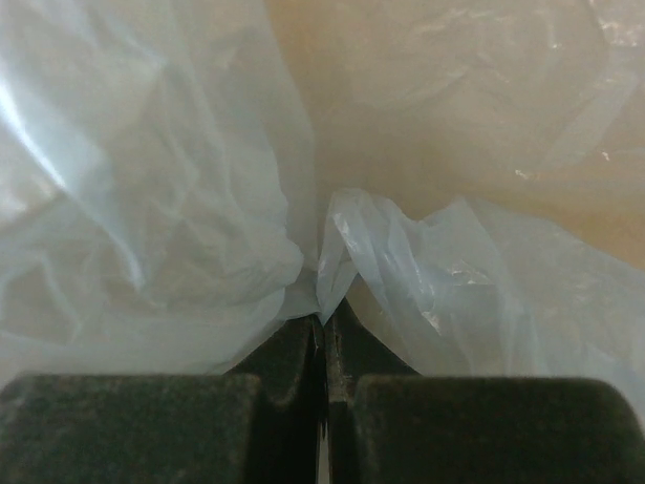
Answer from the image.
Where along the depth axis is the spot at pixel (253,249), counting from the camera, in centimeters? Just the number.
15.3
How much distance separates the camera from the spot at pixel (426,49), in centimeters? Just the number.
16.6
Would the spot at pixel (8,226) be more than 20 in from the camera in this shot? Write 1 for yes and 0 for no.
0
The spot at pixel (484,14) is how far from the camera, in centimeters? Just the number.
16.7
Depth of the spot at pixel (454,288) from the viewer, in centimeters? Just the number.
15.5
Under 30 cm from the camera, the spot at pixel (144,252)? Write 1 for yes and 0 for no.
1
